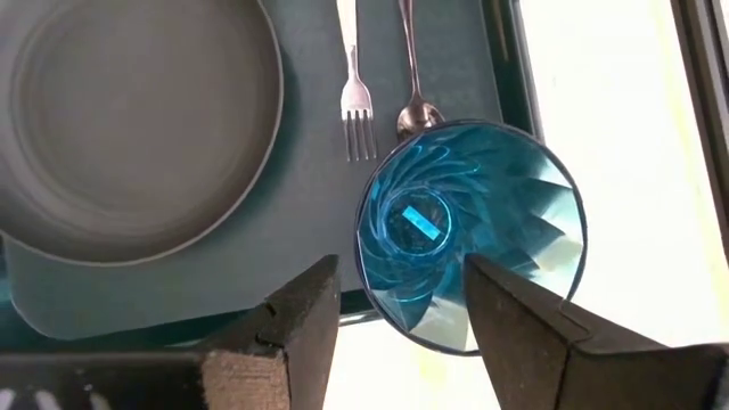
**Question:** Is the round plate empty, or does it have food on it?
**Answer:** The plate is empty.

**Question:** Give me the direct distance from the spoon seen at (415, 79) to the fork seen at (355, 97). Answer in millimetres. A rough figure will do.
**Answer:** 50

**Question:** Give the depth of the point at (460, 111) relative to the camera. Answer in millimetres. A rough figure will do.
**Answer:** 303

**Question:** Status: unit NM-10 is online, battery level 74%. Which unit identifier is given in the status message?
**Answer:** The unit identifier given is NM-10.

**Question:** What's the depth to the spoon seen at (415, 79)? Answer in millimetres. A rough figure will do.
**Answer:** 300

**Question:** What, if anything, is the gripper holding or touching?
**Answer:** A translucent blue cup is at the gripper's fingertips, although it is not clear whether the fingers are touching it.

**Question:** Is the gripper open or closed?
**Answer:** The gripper is open, with its two fingers visibly apart.

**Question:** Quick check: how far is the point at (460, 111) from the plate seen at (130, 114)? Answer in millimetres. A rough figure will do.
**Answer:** 269

